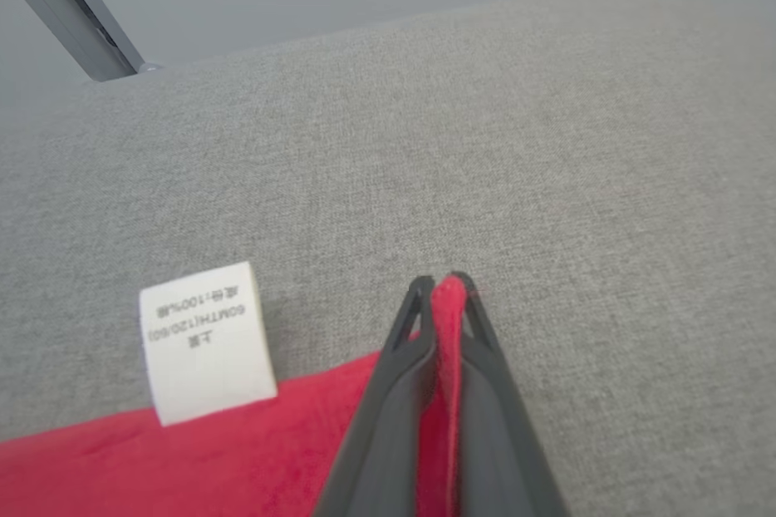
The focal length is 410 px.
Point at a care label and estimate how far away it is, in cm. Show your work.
Pixel: (206, 342)
Endpoints: (191, 274), (218, 410)
Span in the image = √((218 - 191)² + (410 - 274)²) = 139 px
Real span ≈ 3.1 cm
Depth = focal length × real span / span in the image = 410 × 3.1 / 139 = 9.1 cm
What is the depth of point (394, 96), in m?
0.172
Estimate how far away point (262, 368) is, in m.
0.092
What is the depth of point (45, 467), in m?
0.089
